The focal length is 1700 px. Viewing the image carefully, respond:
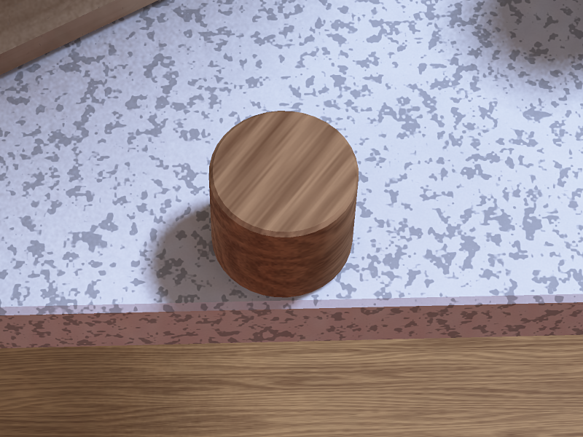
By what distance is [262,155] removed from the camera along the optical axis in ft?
1.696

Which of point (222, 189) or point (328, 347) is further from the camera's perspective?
point (328, 347)

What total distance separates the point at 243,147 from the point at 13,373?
107.7cm

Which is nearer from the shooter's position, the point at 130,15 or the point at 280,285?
the point at 280,285

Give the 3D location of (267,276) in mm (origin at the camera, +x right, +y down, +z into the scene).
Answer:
(-8, 18, 525)

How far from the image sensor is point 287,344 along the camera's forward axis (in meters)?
1.575

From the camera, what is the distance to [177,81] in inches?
22.81

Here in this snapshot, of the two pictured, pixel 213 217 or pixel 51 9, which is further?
pixel 51 9

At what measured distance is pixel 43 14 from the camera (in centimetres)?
57.6

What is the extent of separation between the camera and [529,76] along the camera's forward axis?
1.913 feet

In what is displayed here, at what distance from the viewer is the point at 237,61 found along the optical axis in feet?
1.917

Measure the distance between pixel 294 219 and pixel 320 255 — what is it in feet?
0.063

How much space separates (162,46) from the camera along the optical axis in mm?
587

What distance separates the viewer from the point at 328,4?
0.598 m

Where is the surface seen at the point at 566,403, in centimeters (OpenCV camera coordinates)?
(25.1, 16.9, 154.9)

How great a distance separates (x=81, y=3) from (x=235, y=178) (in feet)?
0.347

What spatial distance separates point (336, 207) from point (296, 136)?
28 millimetres

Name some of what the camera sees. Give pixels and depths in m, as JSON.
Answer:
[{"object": "cylinder", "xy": [283, 202], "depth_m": 0.508}]
